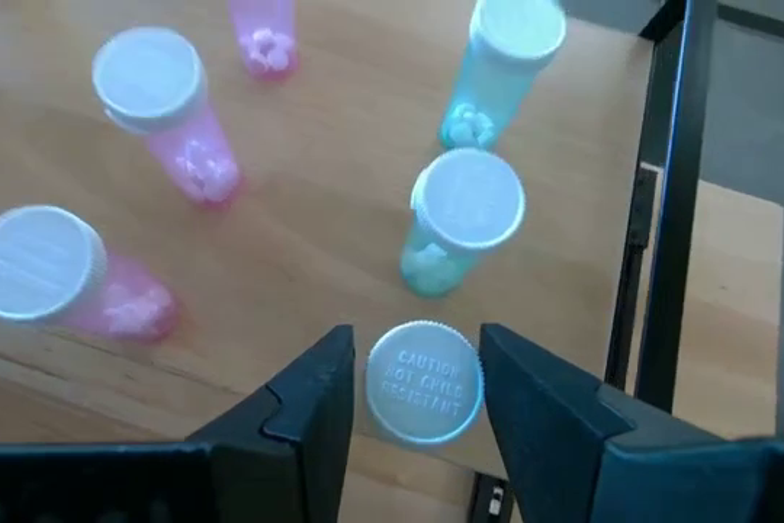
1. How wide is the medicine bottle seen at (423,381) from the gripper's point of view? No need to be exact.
1 inch
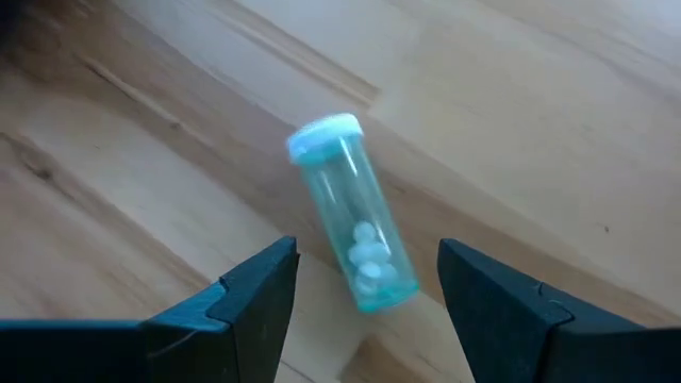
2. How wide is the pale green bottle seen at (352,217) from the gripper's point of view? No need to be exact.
1 inch
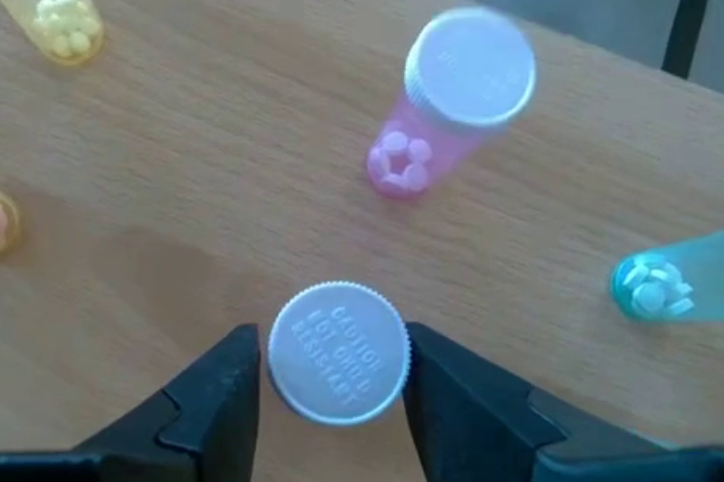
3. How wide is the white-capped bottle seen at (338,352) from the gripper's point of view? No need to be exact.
1 inch
